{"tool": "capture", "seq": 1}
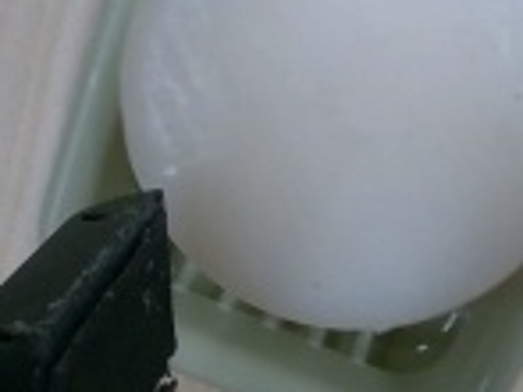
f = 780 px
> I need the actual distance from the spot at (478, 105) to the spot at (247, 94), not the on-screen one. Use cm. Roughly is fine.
Roughly 3 cm in a straight line.
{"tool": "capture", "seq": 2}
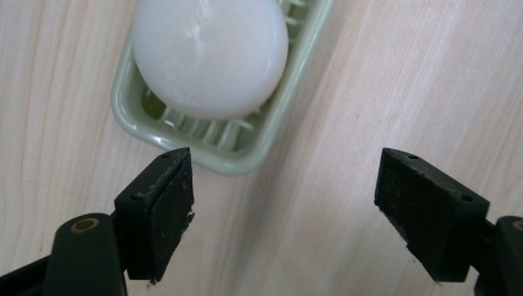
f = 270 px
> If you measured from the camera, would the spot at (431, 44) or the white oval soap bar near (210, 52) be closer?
Closer: the white oval soap bar near (210, 52)
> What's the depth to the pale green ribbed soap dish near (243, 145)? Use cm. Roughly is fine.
The camera is 14 cm from the pale green ribbed soap dish near (243, 145).
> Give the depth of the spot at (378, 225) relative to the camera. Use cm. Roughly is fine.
Maybe 17 cm.
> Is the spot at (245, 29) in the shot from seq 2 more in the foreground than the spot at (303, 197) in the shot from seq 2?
yes
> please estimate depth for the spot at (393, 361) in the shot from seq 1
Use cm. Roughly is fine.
Roughly 14 cm from the viewpoint.
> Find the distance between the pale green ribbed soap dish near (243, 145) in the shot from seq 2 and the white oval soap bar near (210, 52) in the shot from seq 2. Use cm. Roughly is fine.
Around 5 cm, point to point.
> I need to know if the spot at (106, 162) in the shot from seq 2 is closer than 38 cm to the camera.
yes
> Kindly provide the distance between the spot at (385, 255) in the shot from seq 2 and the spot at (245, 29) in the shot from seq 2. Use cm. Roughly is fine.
About 16 cm, straight-line.
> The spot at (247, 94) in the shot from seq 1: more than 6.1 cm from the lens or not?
yes
